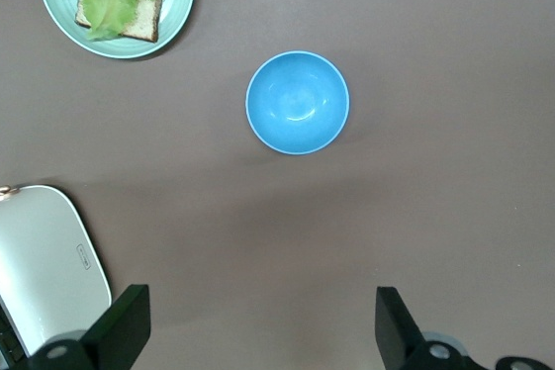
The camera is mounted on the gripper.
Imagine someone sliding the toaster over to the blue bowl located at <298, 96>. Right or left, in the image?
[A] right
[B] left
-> A
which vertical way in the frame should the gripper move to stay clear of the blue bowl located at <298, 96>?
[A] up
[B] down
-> B
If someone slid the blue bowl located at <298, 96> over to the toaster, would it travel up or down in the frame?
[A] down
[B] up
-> A
